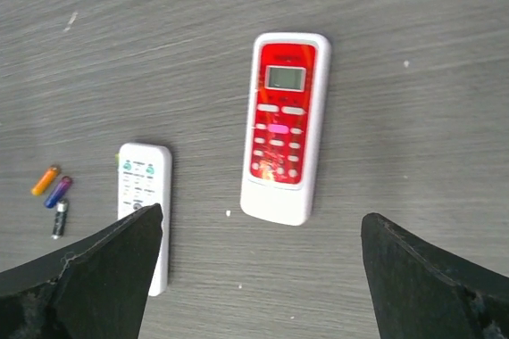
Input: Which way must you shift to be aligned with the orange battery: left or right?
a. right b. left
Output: b
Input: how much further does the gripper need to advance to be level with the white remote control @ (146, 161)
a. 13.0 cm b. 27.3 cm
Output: a
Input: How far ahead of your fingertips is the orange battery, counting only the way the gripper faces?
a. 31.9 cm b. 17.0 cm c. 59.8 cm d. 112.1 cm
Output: b
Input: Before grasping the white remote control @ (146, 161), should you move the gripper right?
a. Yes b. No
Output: b
